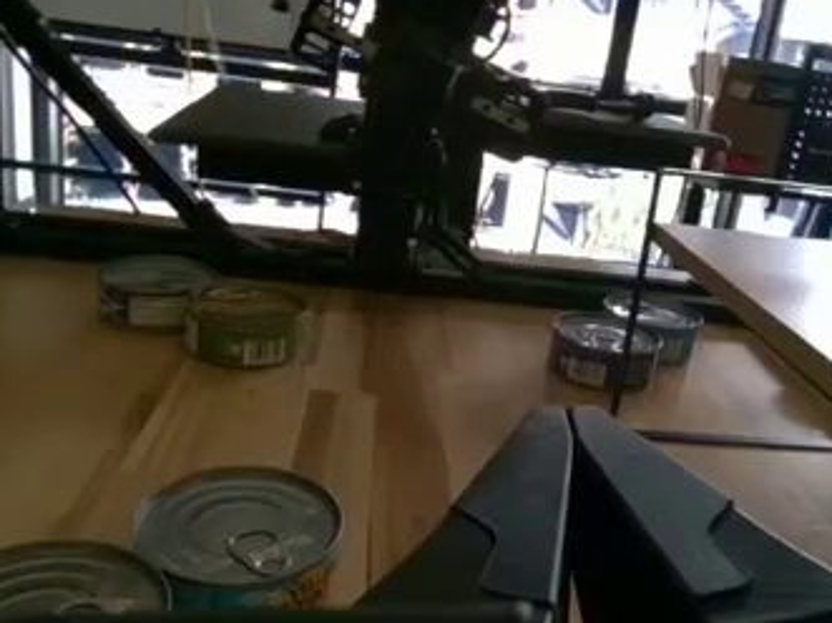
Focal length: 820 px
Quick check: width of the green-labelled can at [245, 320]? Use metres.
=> 0.076 metres
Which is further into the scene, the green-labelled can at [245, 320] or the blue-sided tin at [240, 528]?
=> the green-labelled can
